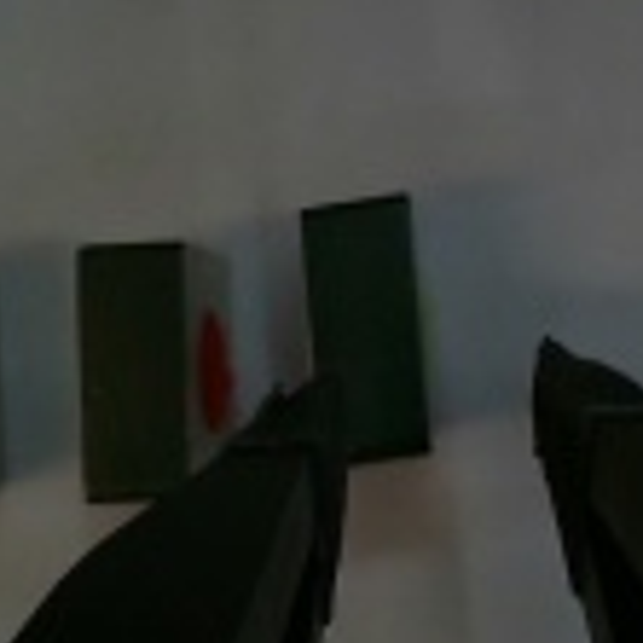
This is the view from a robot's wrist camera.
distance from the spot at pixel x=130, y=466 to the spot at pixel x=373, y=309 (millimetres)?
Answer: 52
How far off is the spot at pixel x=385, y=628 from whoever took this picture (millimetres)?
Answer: 207
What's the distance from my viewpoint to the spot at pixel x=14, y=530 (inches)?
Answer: 8.6
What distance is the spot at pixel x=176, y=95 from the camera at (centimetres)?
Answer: 21.7
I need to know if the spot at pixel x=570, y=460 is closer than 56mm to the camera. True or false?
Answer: False
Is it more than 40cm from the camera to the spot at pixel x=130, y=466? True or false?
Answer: False
